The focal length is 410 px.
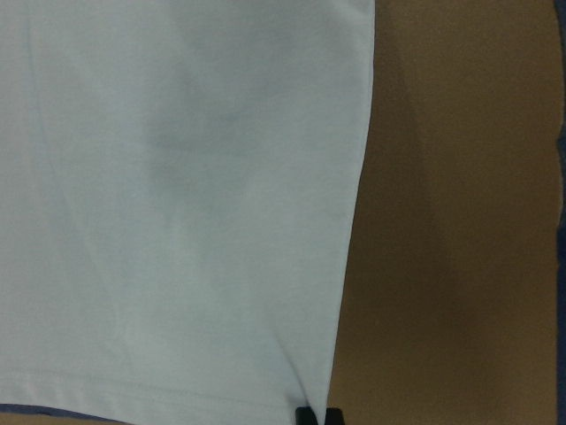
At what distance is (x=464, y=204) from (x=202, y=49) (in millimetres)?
155

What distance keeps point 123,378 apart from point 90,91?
0.529 ft

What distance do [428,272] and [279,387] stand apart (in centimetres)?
9.4

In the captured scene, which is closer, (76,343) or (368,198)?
(368,198)

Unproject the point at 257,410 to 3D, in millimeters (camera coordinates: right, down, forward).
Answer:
(-14, 102, 210)

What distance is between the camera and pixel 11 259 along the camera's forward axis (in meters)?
0.240

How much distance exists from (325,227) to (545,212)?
10.2 centimetres

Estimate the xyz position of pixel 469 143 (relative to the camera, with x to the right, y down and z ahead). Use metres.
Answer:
(0.088, -0.032, 0.195)

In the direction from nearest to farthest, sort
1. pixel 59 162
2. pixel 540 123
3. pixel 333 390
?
pixel 540 123
pixel 333 390
pixel 59 162

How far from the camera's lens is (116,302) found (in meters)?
0.229

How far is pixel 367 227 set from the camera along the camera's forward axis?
8.04 inches

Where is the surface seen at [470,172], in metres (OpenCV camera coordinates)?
(0.089, -0.019, 0.195)

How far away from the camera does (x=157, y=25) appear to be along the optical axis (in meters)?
0.219

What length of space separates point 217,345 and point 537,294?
6.28 inches

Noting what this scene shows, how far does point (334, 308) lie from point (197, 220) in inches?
3.34

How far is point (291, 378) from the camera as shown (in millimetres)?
205

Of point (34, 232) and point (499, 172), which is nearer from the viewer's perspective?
point (499, 172)

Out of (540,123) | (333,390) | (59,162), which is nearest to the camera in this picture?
(540,123)

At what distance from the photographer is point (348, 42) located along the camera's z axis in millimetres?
202

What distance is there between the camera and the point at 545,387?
19.2cm

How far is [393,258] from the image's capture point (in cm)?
20.2

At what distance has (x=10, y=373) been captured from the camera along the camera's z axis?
0.795ft

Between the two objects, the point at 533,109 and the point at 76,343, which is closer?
the point at 533,109
